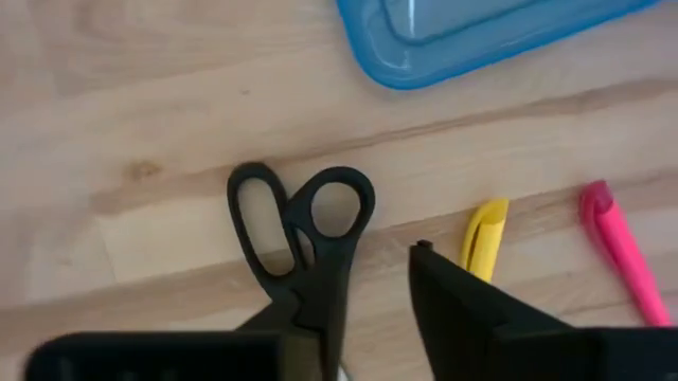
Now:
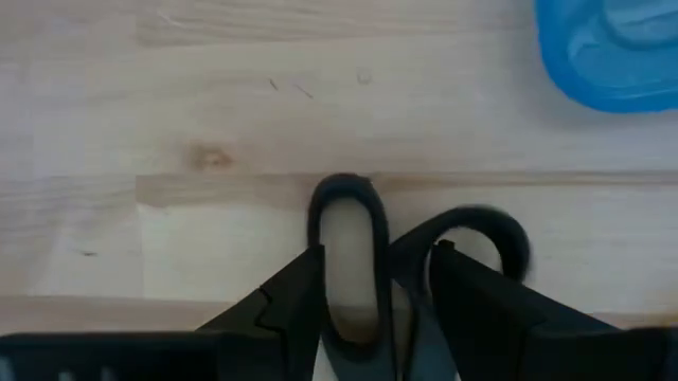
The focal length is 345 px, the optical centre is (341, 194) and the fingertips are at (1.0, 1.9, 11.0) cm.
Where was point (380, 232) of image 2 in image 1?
[280, 198]
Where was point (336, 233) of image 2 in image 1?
[249, 205]
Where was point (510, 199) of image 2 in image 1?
[356, 157]
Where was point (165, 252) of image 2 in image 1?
[127, 246]
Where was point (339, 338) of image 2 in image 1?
[269, 275]
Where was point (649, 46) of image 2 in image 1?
[418, 42]
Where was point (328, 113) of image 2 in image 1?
[224, 121]
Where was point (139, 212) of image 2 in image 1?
[98, 221]
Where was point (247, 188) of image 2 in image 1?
[178, 187]
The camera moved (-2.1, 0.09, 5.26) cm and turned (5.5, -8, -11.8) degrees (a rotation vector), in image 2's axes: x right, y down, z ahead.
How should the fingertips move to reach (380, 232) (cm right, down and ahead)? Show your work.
Same point in image 1: (280, 198)
Lens distortion: small
Corrected for the turn = (280, 198) rotated by (-5.5, 8, 11.8) degrees = (325, 223)
Disparity in x = 325 − 380 = -55 px
Pixels from centre = 325 − 341 = -16 px
Depth = (focal length × move right − pixels from centre × move ahead) / disparity = (345 × (-2.1) − (-16) × 5.26) / (-55) = (-724.5 − (-84.16)) / (-55) = -640.34 / (-55) = 11.6 cm
Right of the camera = (x − centre x) × depth / focal length = (380 − 341) × 11.6 / 345 = 1.3 cm
Down from the camera = (y − centre y) × depth / focal length = (232 − 194) × 11.6 / 345 = 1.3 cm
From the fingertips = (right, down, depth) − fingertips = (1.3, 1.3, 11.6) − (1.0, 1.9, 11.0) = (0.3, -0.6, 0.6) cm
Would closing now pinch that exact spot? maybe
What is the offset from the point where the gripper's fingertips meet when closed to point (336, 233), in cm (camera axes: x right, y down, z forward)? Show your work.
Same point in image 1: (249, 205)
Lens distortion: small
Corrected for the turn = (249, 205) rotated by (-5.5, 8, 11.8) degrees = (295, 224)
Disparity in x = 295 − 336 = -41 px
Pixels from centre = 295 − 341 = -46 px
Depth = (focal length × move right − pixels from centre × move ahead) / disparity = (345 × (-2.1) − (-46) × 5.26) / (-41) = (-724.5 − (-241.96)) / (-41) = -482.54 / (-41) = 11.8 cm
Right of the camera = (x − centre x) × depth / focal length = (336 − 341) × 11.8 / 345 = -0.2 cm
Down from the camera = (y − centre y) × depth / focal length = (233 − 194) × 11.8 / 345 = 1.3 cm
From the fingertips = (right, down, depth) − fingertips = (-0.2, 1.3, 11.8) − (1.0, 1.9, 11.0) = (-1.2, -0.6, 0.8) cm
Would closing now pinch that exact spot? maybe
